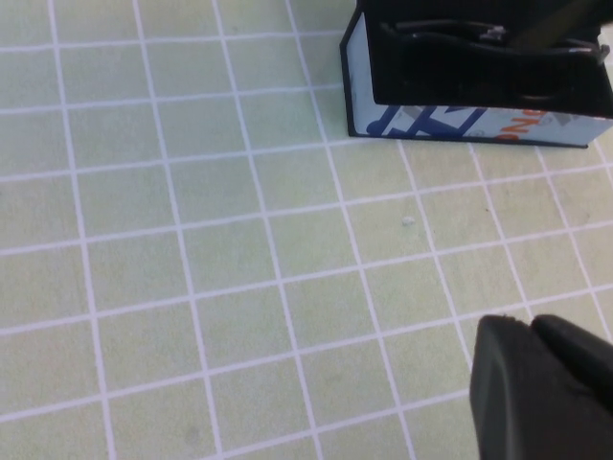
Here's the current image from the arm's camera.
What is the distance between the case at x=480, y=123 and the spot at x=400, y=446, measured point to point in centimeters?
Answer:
19.4 centimetres
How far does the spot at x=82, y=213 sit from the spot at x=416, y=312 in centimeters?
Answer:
18.7 centimetres
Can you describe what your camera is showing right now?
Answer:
I see a pale tiled surface with a dark-lined box holding something black at the top right, and a dark object, probably part of my gripper, at the bottom right.
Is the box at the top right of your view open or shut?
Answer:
It's open.
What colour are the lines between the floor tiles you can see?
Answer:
The lines between the tiles are a pale lilac-white.
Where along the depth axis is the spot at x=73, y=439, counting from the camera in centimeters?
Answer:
26.7 centimetres
